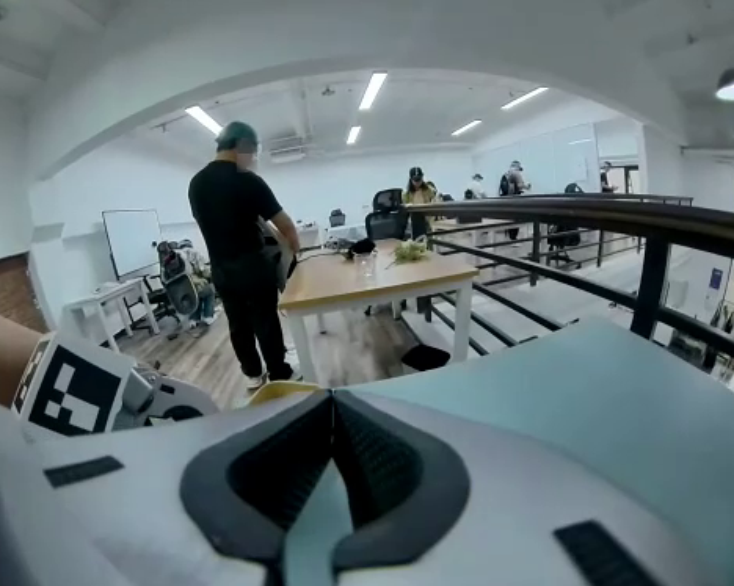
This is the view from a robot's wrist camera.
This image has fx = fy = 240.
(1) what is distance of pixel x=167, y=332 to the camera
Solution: Maybe 2.416 m.
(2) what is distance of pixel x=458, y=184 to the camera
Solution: Maybe 4.905 m.
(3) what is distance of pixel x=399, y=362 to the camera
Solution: Maybe 1.713 m.
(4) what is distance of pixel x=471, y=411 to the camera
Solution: Maybe 0.322 m.
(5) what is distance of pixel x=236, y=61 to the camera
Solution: Maybe 1.045 m.
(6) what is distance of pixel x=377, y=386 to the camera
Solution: Maybe 0.402 m.
